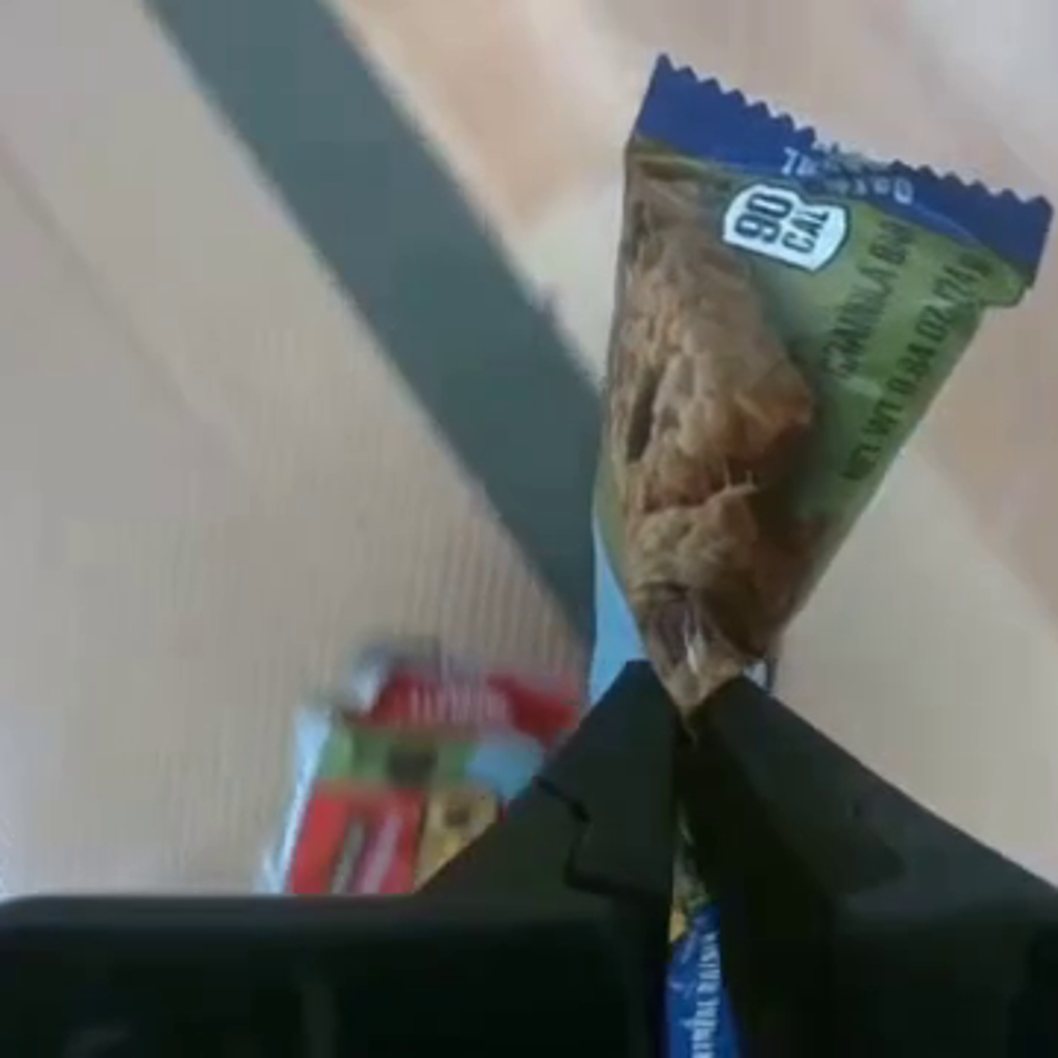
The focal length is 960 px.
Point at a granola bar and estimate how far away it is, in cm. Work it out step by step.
Position in the image: (797, 412)
Endpoints: (659, 671), (852, 153)
Size in the image = sqrt((852 - 659)**2 + (671 - 153)**2) = 553 px
Physical size ~ 5.3 cm
Depth = focal length * physical size / size in the image = 960 * 5.3 / 553 = 9.2 cm
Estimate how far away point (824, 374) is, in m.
0.088
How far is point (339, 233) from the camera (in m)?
0.151
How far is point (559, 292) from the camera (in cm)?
14.7
